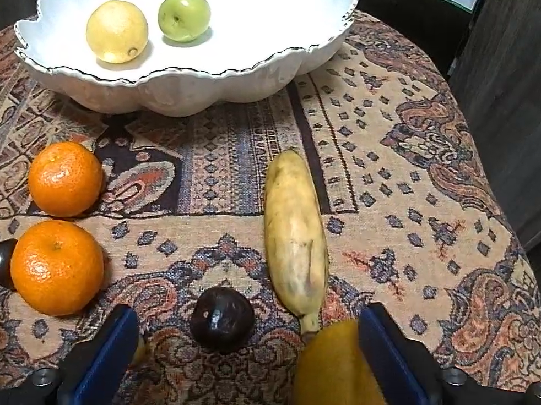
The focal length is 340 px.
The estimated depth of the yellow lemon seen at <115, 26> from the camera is 0.228 m.
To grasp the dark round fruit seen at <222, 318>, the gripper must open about 0.027 m.
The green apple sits 0.249 m from the camera.
